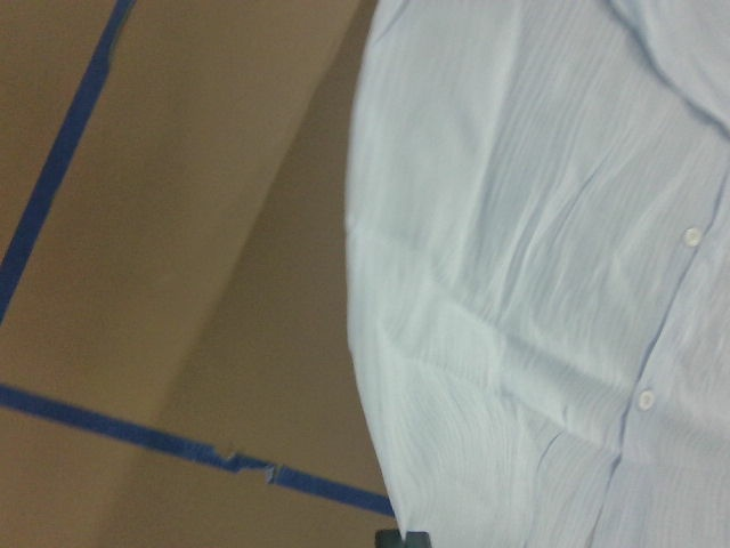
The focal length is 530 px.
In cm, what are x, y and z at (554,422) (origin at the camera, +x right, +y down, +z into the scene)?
(11.3, 8.7, 31.7)

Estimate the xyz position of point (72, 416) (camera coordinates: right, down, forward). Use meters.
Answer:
(-0.145, 0.069, 0.261)

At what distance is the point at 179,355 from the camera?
27.3cm

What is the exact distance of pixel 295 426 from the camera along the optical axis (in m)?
0.290

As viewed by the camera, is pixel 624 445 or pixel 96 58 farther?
pixel 624 445

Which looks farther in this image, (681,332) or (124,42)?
(681,332)

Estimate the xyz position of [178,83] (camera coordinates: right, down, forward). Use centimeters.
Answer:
(-9.5, -9.8, 26.9)

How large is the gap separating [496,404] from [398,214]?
0.396 ft

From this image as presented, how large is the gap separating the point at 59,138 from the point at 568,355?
0.302m

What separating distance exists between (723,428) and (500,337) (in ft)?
0.631

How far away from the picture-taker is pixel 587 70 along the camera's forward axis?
330mm

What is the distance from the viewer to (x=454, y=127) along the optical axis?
0.307 meters

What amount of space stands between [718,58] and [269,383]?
36.0cm

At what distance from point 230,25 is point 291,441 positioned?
0.729 ft

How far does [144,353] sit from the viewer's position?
10.59 inches

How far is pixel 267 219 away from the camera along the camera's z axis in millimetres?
283

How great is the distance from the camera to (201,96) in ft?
0.894

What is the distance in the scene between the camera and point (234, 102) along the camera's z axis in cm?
27.7

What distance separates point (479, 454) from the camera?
0.290 meters

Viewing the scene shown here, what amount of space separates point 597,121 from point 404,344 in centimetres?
18.9
